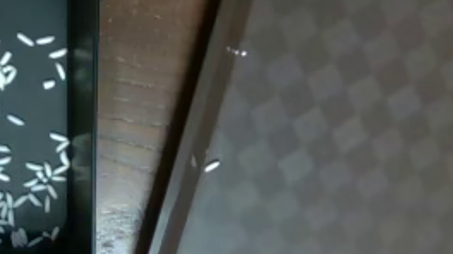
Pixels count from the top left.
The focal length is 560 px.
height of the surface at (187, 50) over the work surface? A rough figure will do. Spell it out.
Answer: Zero centimetres.
